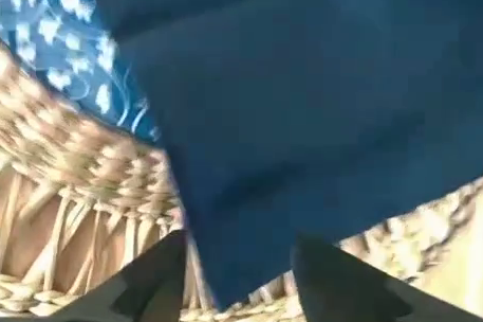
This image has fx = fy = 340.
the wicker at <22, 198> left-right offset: 0.077 meters left
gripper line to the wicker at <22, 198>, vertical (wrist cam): 0.008 meters up
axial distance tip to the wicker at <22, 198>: 0.018 meters
